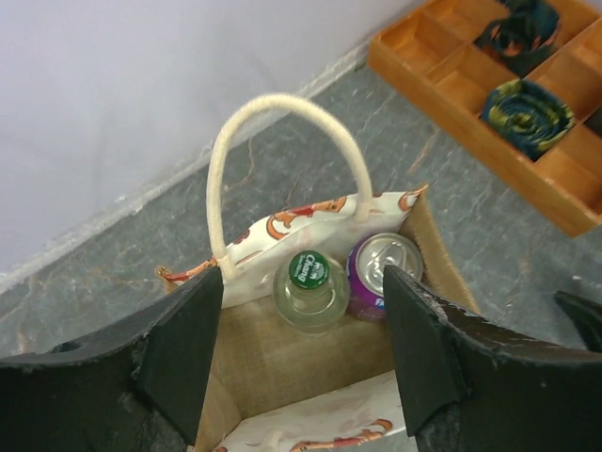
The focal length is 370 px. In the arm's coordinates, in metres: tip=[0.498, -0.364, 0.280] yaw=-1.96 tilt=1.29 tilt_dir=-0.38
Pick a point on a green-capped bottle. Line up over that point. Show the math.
Green-capped bottle: at (308, 282)
Spot straight below the gripper: (309, 327)
Error right in the image ≈ 0.001 m
Error up in the image ≈ 0.020 m
Image right, in the arm's axes = (cos(yaw), sin(yaw)) = (cos(-1.96), sin(-1.96)) = (-0.379, -0.925)
Image up, in the arm's axes = (-sin(yaw), cos(yaw)) = (0.925, -0.379)
Move = error right * image right + error up * image up = 0.001 * (-0.379, -0.925) + 0.020 * (0.925, -0.379) = (0.018, -0.009) m
New position = tip + move = (0.498, -0.364) + (0.018, -0.009) = (0.516, -0.373) m
Distance to move = sqrt(0.018^2 + (-0.009)^2) = 0.02012 m
Already lined up (within 0.02 m)? 0.02012 >= 0.02, so no
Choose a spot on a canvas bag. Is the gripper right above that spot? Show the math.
Canvas bag: at (272, 363)
Spot straight below the gripper: (309, 327)
Error right in the image ≈ -0.042 m
Error up in the image ≈ -0.019 m
Image right, in the arm's axes = (cos(yaw), sin(yaw)) = (cos(-1.96), sin(-1.96)) = (-0.379, -0.925)
Image up, in the arm's axes = (-sin(yaw), cos(yaw)) = (0.925, -0.379)
Move = error right * image right + error up * image up = -0.042 * (-0.379, -0.925) + (-0.019) * (0.925, -0.379) = (-0.002, 0.046) m
New position = tip + move = (0.498, -0.364) + (-0.002, 0.046) = (0.496, -0.318) m
Distance to move = sqrt((-0.002)^2 + 0.046^2) = 0.046 m
Lined up (within 0.02 m)? 0.046 >= 0.02, so no
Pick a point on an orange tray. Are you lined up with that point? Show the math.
Orange tray: at (475, 151)
Spot straight below the gripper: (309, 327)
Error right in the image ≈ 0.206 m
Error up in the image ≈ 0.223 m
Image right, in the arm's axes = (cos(yaw), sin(yaw)) = (cos(-1.96), sin(-1.96)) = (-0.379, -0.925)
Image up, in the arm's axes = (-sin(yaw), cos(yaw)) = (0.925, -0.379)
Move = error right * image right + error up * image up = 0.206 * (-0.379, -0.925) + 0.223 * (0.925, -0.379) = (0.128, -0.275) m
New position = tip + move = (0.498, -0.364) + (0.128, -0.275) = (0.626, -0.639) m
Distance to move = sqrt(0.128^2 + (-0.275)^2) = 0.303 m
Lined up (within 0.02 m)? 0.303 >= 0.02, so no
